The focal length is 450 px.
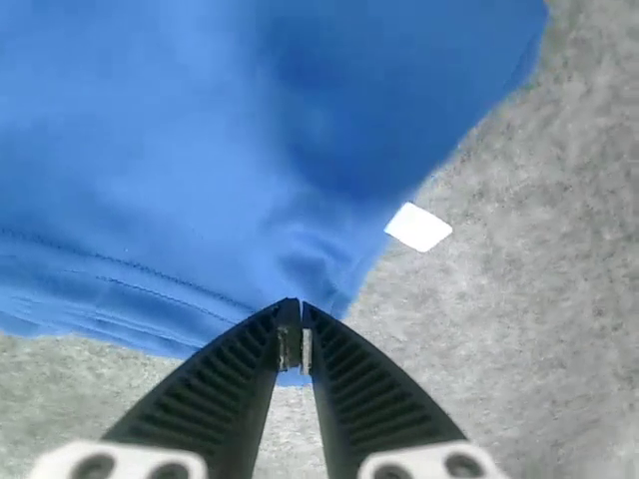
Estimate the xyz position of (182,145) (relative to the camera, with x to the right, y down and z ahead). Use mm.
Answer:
(-45, -29, 139)

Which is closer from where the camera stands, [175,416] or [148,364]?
[175,416]

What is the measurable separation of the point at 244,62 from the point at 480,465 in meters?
0.12

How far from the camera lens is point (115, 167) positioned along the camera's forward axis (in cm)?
14.3

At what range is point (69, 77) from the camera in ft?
0.44

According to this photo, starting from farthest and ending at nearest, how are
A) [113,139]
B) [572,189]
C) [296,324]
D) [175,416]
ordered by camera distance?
[572,189]
[113,139]
[296,324]
[175,416]

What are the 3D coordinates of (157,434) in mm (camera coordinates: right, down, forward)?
(-30, 34, 79)

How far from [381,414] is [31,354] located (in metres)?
0.18

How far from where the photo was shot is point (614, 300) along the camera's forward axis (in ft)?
0.62

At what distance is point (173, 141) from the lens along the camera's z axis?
0.14 metres

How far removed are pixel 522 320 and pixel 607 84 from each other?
0.10 meters

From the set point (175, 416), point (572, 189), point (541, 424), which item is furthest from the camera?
point (541, 424)

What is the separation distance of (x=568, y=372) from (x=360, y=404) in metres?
0.16

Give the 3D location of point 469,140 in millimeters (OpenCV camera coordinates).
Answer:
(49, -35, 156)

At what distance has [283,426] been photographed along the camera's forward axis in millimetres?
225

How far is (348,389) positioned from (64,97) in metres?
0.12

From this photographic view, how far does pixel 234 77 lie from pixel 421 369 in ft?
0.49

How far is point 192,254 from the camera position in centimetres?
15.8

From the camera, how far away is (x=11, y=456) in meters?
0.23

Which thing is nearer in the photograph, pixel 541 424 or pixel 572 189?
pixel 572 189

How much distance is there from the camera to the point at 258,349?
0.11 m

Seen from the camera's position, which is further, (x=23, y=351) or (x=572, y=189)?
(x=23, y=351)

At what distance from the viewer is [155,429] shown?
0.08m
